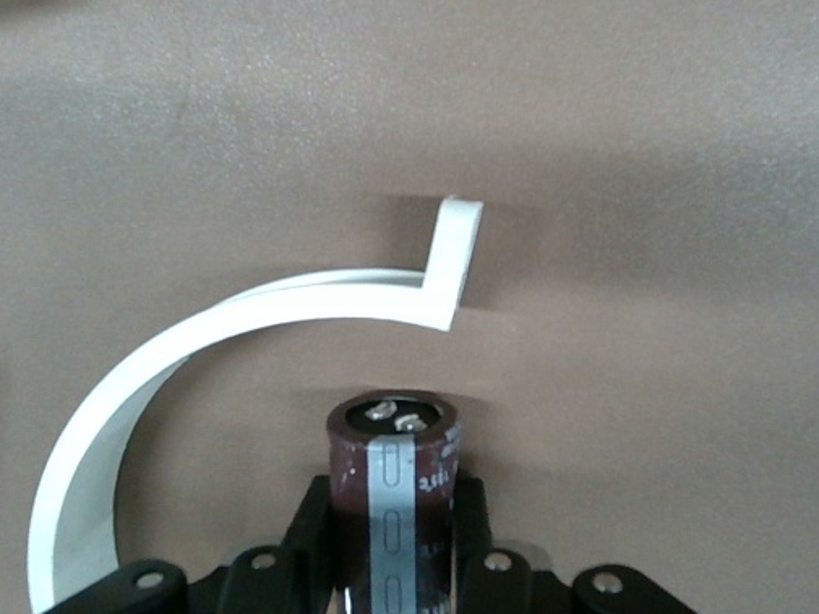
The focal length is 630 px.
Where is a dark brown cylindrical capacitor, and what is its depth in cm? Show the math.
Position in the image: (391, 438)
Edge pixels: (336, 535), (450, 535)
Span in pixels = 450 − 336 = 114 px
True span ≈ 2.5 cm
Distance from the camera = focal length × true span / span in pixels = 630 × 2.5 / 114 = 13.8 cm
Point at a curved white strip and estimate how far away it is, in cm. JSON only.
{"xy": [70, 551], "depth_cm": 15.4}
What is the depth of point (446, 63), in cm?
13.7
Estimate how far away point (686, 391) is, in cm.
14.9
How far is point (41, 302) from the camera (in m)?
0.158
